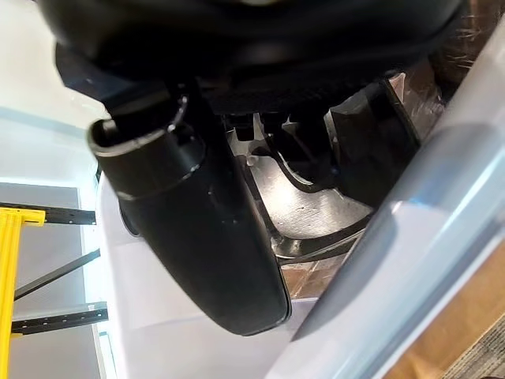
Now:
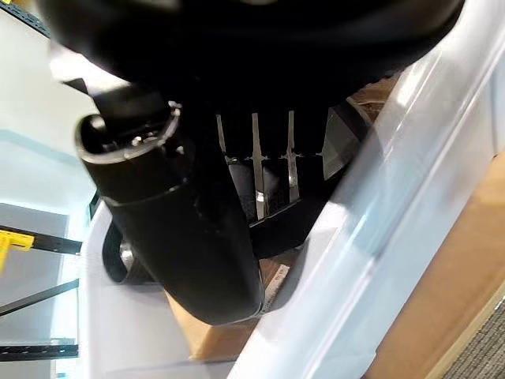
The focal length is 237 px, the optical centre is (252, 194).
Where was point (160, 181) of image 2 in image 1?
on the gripper
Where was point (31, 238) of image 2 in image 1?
[43, 212]
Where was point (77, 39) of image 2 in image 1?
on the gripper
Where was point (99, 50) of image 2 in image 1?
on the gripper
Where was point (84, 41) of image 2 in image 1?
on the gripper
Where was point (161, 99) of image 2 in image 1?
on the gripper
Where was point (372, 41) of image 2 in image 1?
on the gripper
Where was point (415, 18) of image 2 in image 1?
on the gripper
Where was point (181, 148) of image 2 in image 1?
on the gripper
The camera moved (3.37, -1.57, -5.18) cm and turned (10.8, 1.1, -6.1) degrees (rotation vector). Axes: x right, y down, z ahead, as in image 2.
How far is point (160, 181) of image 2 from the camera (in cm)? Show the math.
Same point in image 1: it moves with the camera, so can't triangulate
Estimated depth ~ 5.4 cm
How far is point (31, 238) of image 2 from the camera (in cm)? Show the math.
Same point in image 1: (43, 212)
Lens distortion: small
With the camera's turn undone = (43, 212) rotated by (-10.8, -1.1, 6.1) degrees = (26, 235)
Parallax in x = 26 - 31 = -5 px, too small to triangulate
Estimated depth ~ 68.7 cm
